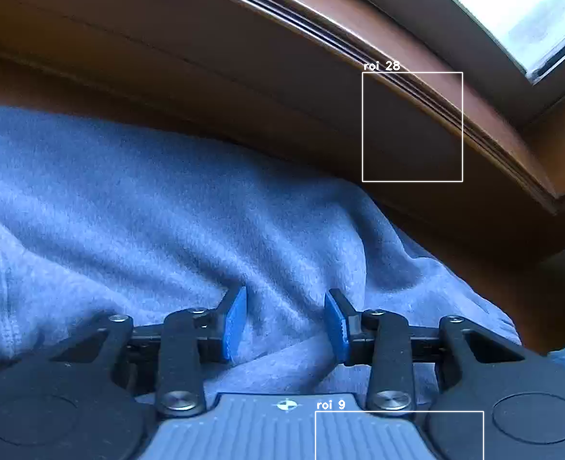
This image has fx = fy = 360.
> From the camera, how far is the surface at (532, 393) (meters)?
The distance from the camera to the surface at (532, 393) is 0.055 meters.
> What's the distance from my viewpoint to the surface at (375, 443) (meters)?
The surface at (375, 443) appears at a camera distance of 0.052 meters.
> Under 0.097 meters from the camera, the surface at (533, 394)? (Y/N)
Y
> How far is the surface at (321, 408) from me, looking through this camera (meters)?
From the lens, the surface at (321, 408) is about 0.060 meters away.
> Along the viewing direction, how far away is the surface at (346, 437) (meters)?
Seen from the camera, the surface at (346, 437) lies at a depth of 0.053 meters.
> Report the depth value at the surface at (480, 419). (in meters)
As far as I can tell, the surface at (480, 419) is 0.053 meters from the camera.
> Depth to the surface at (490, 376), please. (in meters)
Along the camera's viewing axis, the surface at (490, 376) is 0.062 meters out.
